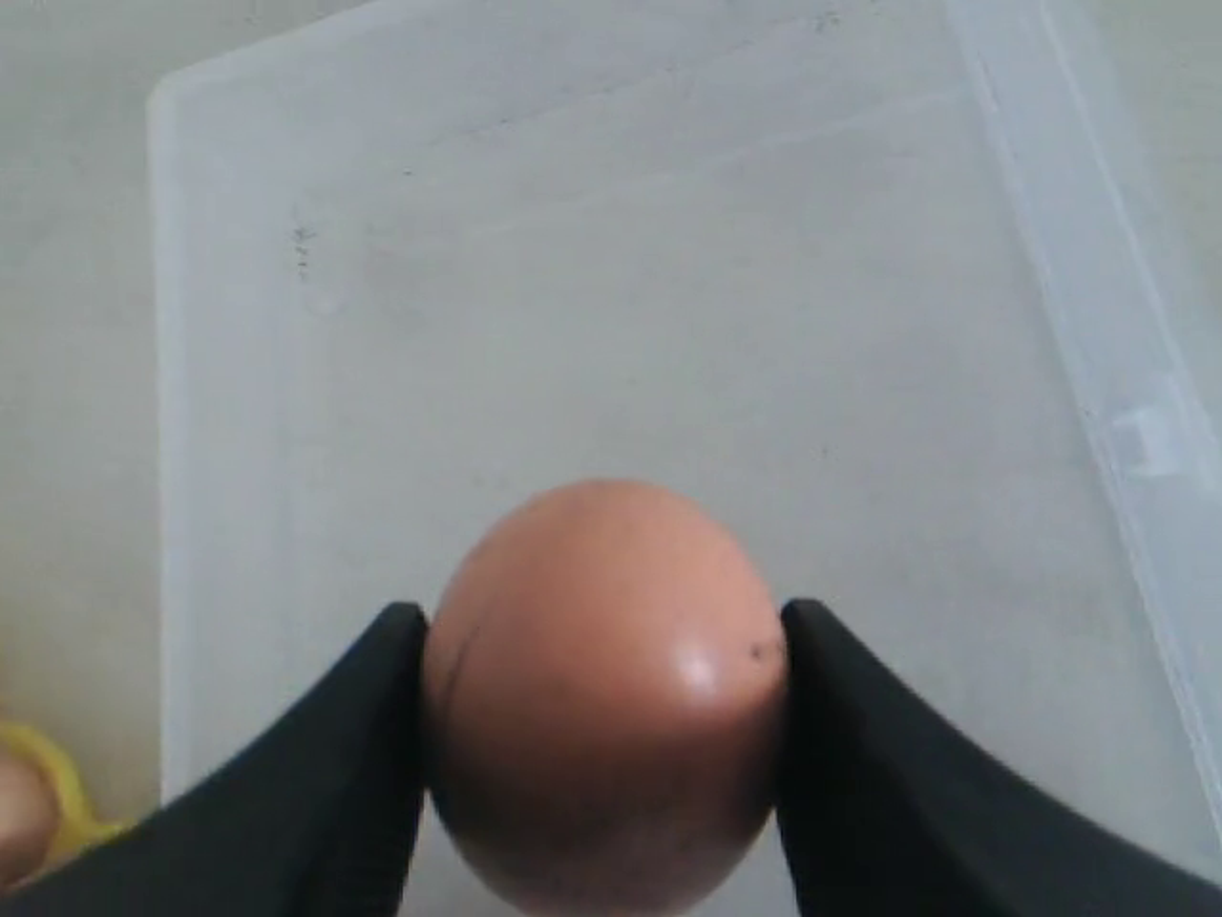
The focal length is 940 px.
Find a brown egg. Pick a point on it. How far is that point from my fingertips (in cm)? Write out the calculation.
Where the fingertips would meet: at (604, 668), depth ≈ 12.0 cm
Brown egg: at (604, 650), depth ≈ 9.4 cm
Forward = object depth - fingertip depth = 9.4 - 12.0 = -2.6 cm
Right of the fingertips ≈ 0.0 cm
Down from the fingertips ≈ -0.9 cm
Total distance = √(forward² + right² + down²) = √((-2.6)² + 0.0² + (-0.9)²) = 2.8 cm
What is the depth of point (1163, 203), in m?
0.26
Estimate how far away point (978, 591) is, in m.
0.24
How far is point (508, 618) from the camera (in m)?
0.10
